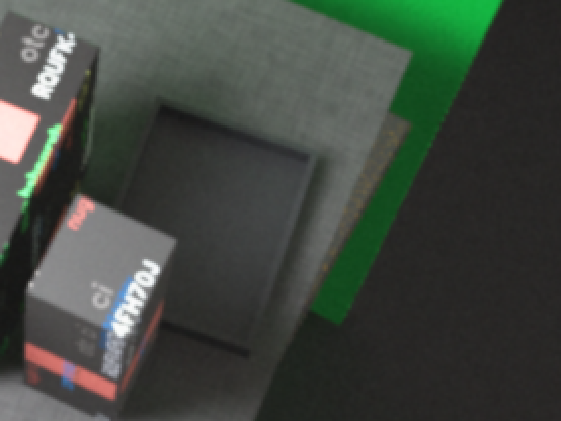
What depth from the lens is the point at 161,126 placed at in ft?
4.699

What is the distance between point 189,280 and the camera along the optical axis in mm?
1392

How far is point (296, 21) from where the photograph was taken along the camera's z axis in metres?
1.481

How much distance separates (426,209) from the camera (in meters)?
2.415

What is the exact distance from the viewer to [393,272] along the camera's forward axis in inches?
93.69

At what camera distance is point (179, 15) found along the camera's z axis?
147.1 centimetres

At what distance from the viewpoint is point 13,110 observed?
47.56 inches
